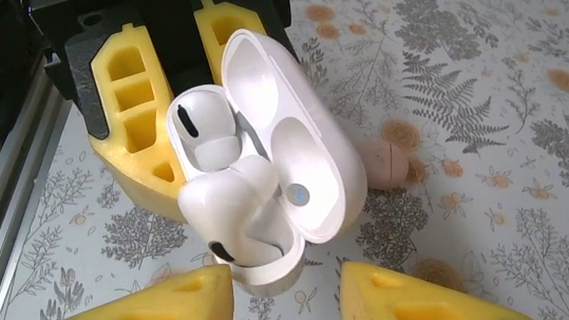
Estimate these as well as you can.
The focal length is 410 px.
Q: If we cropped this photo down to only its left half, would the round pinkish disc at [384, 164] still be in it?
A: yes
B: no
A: B: no
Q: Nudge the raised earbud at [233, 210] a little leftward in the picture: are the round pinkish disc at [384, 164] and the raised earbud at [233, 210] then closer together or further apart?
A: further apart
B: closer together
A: A: further apart
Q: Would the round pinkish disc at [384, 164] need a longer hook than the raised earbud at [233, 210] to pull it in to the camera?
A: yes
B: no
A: A: yes
